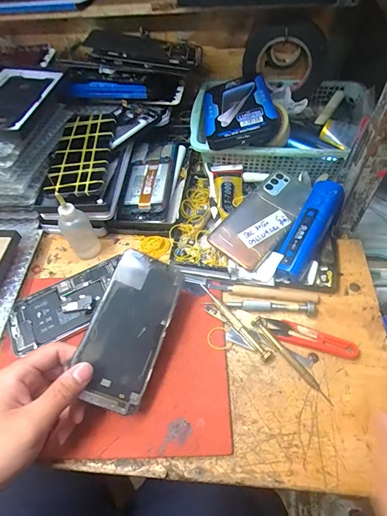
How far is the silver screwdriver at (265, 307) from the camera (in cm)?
37.5
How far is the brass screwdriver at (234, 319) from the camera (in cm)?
37.0
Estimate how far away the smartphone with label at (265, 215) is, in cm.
42.0
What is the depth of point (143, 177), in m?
0.48
